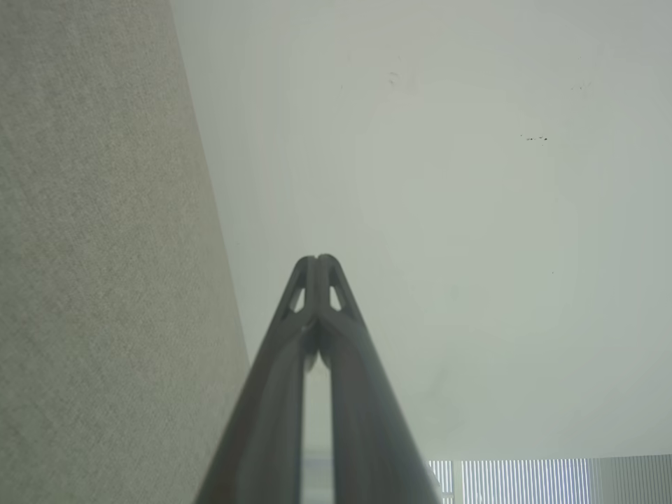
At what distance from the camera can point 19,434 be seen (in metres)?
0.144

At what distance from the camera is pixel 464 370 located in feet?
2.627

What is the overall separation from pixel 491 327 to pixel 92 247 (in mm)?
742

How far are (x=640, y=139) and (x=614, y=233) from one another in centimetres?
17.0

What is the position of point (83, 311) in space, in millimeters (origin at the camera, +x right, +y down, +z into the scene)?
(-136, 32, 180)

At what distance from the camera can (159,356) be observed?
10.00 inches

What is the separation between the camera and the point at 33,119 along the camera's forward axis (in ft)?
0.482

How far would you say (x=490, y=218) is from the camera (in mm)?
632

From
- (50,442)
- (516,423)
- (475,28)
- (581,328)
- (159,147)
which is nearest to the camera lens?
(50,442)

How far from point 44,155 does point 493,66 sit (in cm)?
56.1

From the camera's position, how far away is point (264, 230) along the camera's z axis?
2.186ft

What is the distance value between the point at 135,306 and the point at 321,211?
1.464 feet

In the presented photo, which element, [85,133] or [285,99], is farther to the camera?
[285,99]

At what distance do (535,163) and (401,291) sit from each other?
13.83 inches

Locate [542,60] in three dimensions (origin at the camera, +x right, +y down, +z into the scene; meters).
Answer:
(0.306, -0.285, 0.491)

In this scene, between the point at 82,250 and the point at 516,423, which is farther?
the point at 516,423

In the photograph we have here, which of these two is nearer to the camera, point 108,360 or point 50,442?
point 50,442

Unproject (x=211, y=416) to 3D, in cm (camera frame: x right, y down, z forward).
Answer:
(-12.8, 16.9, 35.1)

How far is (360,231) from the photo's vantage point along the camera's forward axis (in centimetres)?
66.6

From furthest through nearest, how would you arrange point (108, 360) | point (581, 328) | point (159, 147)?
point (581, 328) → point (159, 147) → point (108, 360)

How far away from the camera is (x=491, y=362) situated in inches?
30.68

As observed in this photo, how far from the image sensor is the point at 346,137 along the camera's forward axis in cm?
56.4

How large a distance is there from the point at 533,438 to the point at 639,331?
15.50 inches
